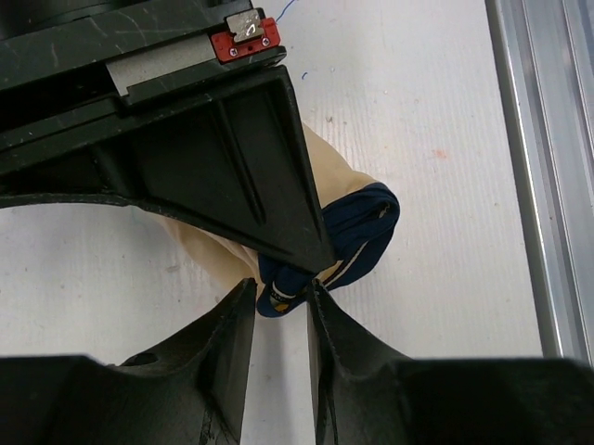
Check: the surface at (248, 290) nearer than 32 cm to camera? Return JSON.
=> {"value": true}
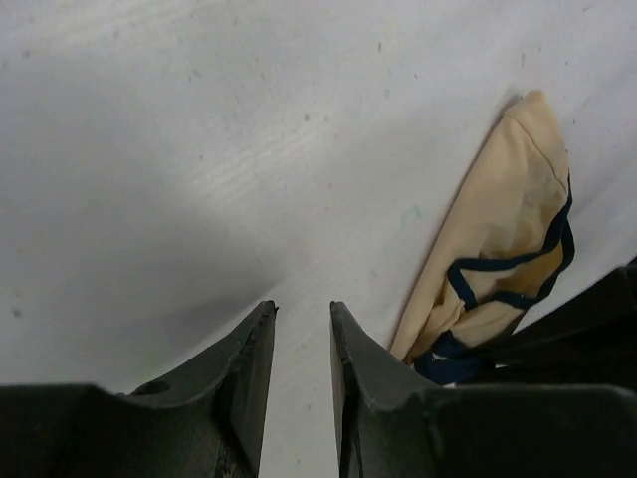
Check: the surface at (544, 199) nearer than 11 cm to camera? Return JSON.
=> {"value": false}
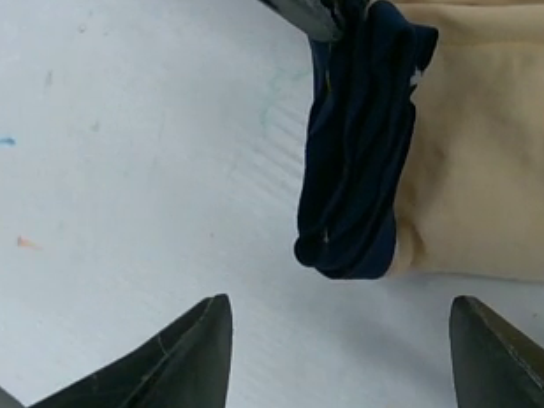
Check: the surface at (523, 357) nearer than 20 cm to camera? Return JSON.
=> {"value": true}
